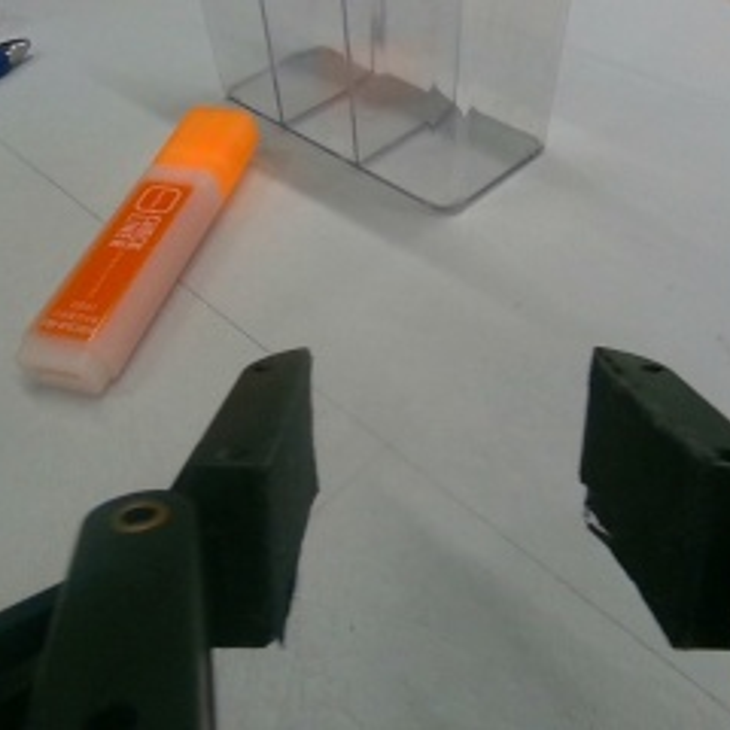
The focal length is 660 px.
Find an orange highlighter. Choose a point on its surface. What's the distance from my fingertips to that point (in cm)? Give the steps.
Where the fingertips would meet: at (443, 402), depth ≈ 11.2 cm
Orange highlighter: at (138, 244), depth ≈ 19.0 cm
Forward = object depth - fingertip depth = 19.0 - 11.2 = 7.8 cm
Right of the fingertips ≈ -8.2 cm
Down from the fingertips ≈ -4.1 cm
Total distance = √(forward² + right² + down²) = √(7.8² + (-8.2)² + (-4.1)²) = 12.0 cm
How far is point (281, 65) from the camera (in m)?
0.234
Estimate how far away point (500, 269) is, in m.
0.203
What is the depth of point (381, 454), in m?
0.162
